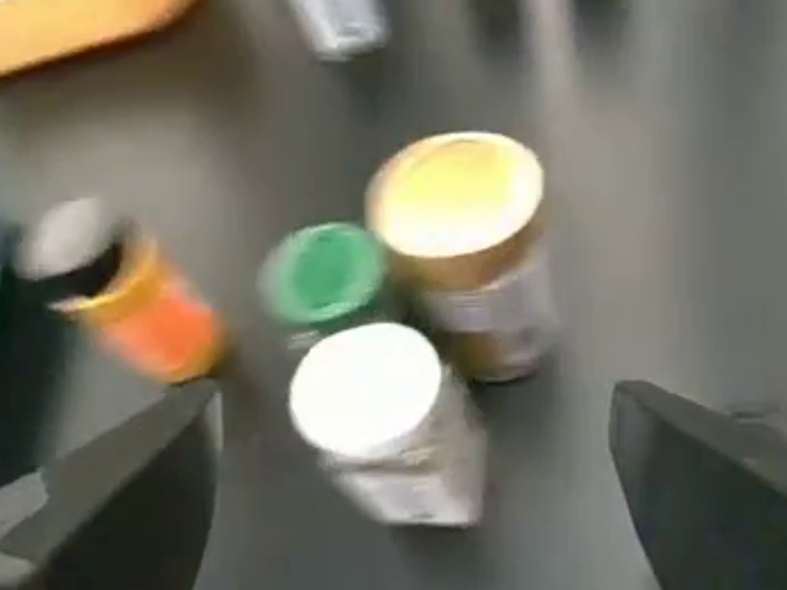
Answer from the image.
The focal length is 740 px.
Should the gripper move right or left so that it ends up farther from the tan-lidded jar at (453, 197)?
left
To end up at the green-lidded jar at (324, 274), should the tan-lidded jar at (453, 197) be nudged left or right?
left
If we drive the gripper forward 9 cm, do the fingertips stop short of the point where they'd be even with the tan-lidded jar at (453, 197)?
Yes
